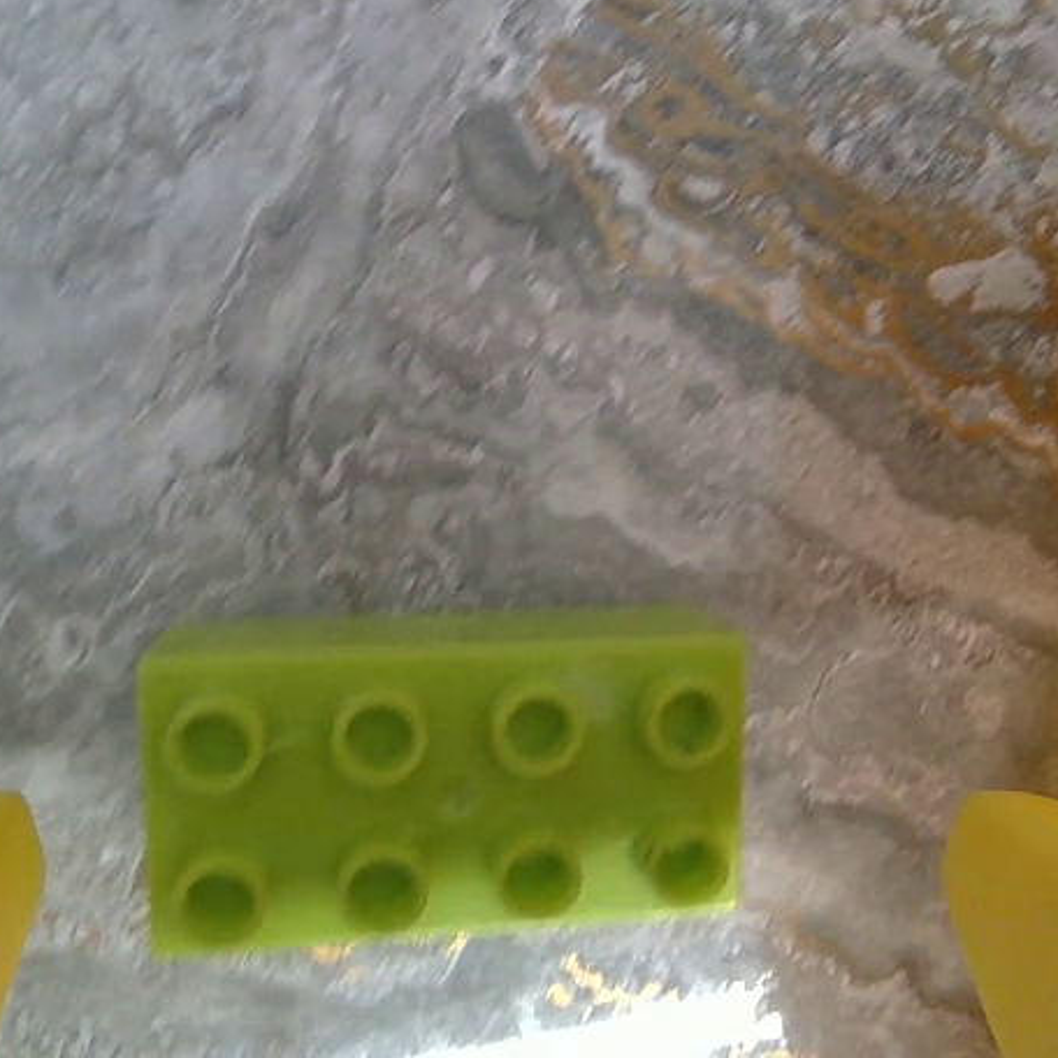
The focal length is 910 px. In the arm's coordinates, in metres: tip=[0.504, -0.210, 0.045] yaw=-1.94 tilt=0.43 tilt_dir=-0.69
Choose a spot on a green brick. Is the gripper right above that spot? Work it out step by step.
Green brick: pixel (370, 778)
Spot straight below the gripper: (487, 837)
Error right in the image ≈ -0.012 m
Error up in the image ≈ 0.008 m
Image right, in the arm's axes = (cos(yaw), sin(yaw)) = (cos(-1.94), sin(-1.94)) = (-0.361, -0.933)
Image up, in the arm's axes = (-sin(yaw), cos(yaw)) = (0.933, -0.361)
Move = error right × image right + error up × image up = -0.012 × (-0.361, -0.933) + 0.008 × (0.933, -0.361) = (0.012, 0.008) m
New position = tip + move = (0.504, -0.210) + (0.012, 0.008) = (0.516, -0.202) m
Length of the move = √(0.012² + 0.008²) = 0.014 m
Lined up (within 0.02 m)? 0.014 < 0.02, so yes
